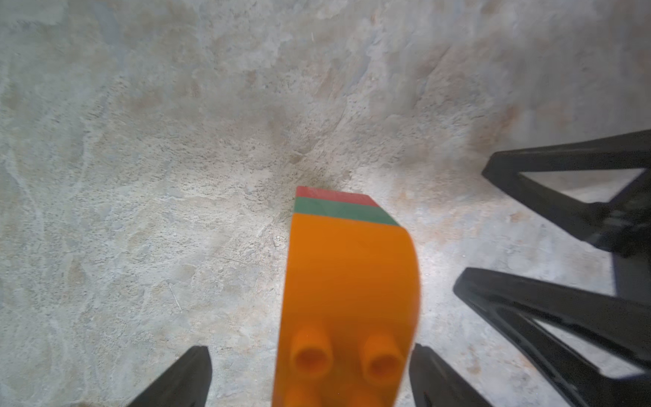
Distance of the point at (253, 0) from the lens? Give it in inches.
Estimated at 5.2 inches.
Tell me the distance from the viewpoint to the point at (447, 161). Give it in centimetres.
The camera is 16.1 centimetres from the point at (447, 161).
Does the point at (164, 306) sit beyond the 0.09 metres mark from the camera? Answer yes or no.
Yes.
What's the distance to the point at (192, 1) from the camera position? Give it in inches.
About 5.1 inches.
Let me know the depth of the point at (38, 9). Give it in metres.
I'd say 0.125 metres.
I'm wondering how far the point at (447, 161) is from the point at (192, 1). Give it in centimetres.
approx 16.6 centimetres
